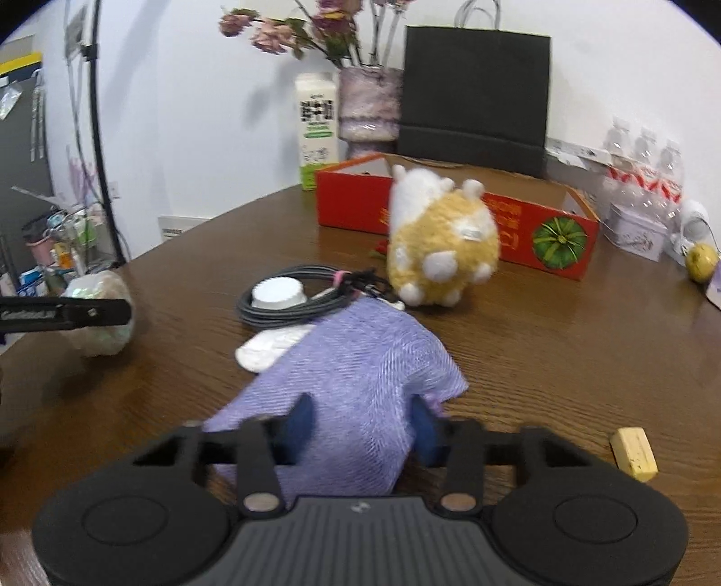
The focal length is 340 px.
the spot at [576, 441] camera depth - 15 cm
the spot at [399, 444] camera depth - 13 cm
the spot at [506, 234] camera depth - 32 cm
